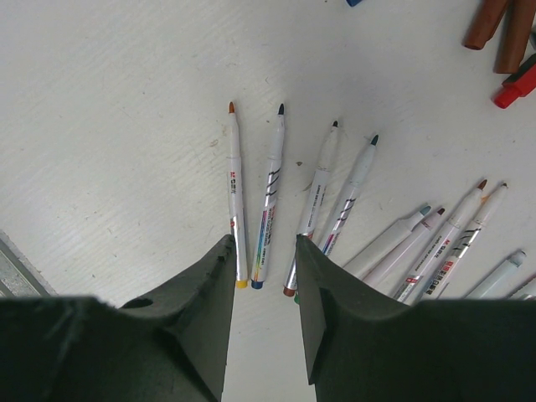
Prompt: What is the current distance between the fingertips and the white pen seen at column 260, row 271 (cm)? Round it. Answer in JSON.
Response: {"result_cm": 10}

